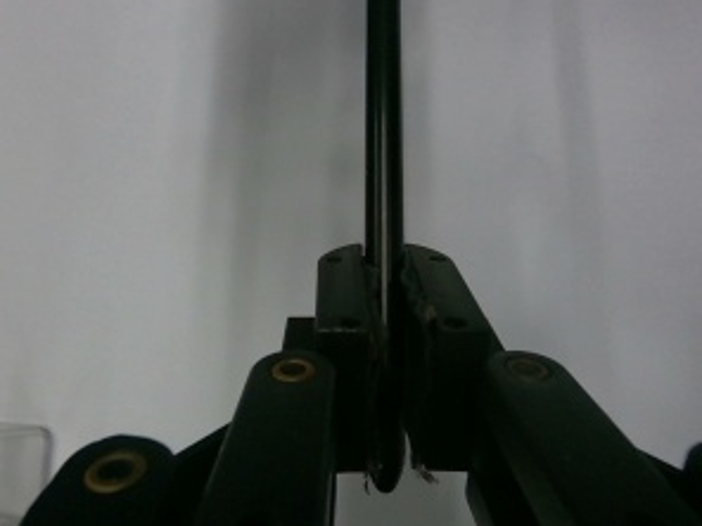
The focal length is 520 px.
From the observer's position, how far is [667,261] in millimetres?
144

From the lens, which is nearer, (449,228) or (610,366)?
(610,366)

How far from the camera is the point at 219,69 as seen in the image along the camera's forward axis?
23.1 centimetres

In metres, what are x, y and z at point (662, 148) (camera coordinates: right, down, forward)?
(0.089, -0.033, 0.150)

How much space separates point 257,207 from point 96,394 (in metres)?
0.115

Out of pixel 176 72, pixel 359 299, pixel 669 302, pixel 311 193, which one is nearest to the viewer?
pixel 359 299

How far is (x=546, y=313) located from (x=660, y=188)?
47mm

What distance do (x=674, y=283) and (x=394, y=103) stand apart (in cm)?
9.9

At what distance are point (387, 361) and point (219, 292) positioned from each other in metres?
0.135

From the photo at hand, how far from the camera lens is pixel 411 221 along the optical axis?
0.178 metres

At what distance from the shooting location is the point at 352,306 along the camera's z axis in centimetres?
8.4

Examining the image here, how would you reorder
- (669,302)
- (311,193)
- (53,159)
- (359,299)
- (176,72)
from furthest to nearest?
(53,159), (176,72), (311,193), (669,302), (359,299)

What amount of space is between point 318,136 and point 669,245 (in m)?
0.124

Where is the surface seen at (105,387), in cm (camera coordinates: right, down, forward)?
(-11.1, 5.6, 22.7)

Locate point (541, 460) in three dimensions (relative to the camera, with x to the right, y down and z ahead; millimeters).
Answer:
(20, 21, 55)

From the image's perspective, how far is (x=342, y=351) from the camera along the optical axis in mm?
77

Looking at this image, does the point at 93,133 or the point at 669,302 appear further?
the point at 93,133

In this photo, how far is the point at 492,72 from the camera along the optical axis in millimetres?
176

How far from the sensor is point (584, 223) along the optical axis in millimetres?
155

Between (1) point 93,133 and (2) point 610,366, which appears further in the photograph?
(1) point 93,133

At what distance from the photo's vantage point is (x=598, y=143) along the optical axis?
15.8 centimetres

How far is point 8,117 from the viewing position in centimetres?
30.2

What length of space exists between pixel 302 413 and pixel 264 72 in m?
0.188
